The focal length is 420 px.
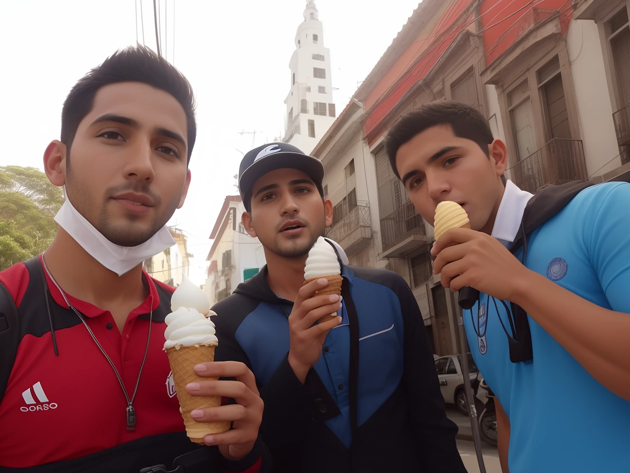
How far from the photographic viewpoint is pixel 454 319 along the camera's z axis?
46.7 ft

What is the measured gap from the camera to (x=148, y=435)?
1629mm

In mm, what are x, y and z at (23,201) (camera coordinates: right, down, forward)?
(-17790, -2158, 25247)

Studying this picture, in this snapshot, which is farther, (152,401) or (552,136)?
(552,136)

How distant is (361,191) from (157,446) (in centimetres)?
1956

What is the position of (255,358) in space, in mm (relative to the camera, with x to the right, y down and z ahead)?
(-318, 654, 2254)

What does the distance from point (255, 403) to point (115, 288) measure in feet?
2.72

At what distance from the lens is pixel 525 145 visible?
11518 millimetres

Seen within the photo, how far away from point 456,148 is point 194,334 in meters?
1.55

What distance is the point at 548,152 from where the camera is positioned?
10.1 metres

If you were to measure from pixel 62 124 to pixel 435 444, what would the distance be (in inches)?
93.6

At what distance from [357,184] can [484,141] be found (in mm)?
18940

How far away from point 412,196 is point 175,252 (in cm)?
5894

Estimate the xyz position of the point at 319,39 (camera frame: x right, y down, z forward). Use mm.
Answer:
(520, -25065, 54787)

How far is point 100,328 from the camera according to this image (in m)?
1.72

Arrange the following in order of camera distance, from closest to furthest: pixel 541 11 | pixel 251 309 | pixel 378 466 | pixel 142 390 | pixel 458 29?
1. pixel 142 390
2. pixel 378 466
3. pixel 251 309
4. pixel 541 11
5. pixel 458 29

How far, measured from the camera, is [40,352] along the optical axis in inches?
59.7

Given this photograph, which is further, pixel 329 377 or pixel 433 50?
pixel 433 50

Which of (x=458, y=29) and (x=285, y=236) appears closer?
(x=285, y=236)

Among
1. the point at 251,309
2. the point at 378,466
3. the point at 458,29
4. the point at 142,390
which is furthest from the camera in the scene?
the point at 458,29

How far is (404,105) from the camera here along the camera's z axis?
1680cm

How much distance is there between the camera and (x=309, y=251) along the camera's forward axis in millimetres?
2320

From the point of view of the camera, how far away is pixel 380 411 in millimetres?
2133
